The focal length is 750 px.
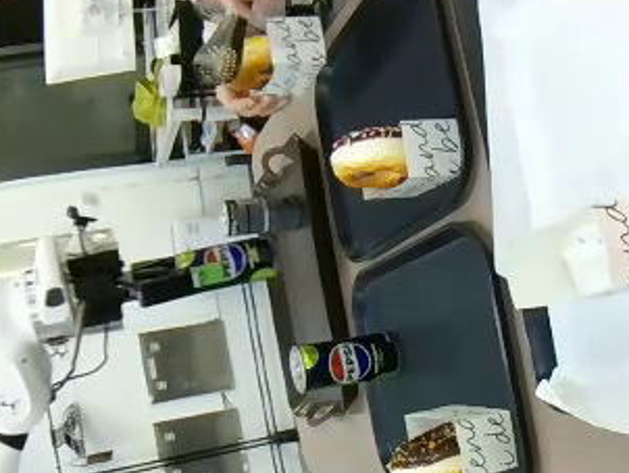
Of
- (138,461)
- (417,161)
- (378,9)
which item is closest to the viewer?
(417,161)

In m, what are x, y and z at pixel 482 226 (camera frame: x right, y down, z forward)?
(0.141, -0.010, 0.631)

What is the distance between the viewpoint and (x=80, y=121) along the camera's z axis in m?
3.769

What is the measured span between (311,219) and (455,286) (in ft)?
1.221

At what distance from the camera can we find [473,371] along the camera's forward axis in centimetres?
67.0

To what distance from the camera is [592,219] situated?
425mm

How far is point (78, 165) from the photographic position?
3745 mm

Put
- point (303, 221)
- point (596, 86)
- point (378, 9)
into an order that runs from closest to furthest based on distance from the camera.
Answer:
1. point (596, 86)
2. point (378, 9)
3. point (303, 221)

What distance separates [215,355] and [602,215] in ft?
10.602

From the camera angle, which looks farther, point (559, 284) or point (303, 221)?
point (303, 221)

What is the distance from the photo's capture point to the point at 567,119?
0.475 m

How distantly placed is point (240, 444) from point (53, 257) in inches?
113.44

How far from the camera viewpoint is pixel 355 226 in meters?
0.910

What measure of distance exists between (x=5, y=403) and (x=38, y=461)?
9.010 ft

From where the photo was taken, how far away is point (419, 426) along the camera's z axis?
758mm

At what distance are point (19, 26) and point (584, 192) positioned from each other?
3803 mm

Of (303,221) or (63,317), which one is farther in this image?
(303,221)

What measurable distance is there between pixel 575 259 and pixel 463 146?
22.0 cm

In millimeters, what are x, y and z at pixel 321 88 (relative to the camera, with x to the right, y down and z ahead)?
(6, -193, 975)

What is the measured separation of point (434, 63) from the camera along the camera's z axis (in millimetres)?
683

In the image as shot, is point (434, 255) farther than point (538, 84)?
Yes

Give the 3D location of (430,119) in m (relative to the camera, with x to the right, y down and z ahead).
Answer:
(0.099, -0.104, 0.658)

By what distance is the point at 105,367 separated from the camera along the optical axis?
3400 mm
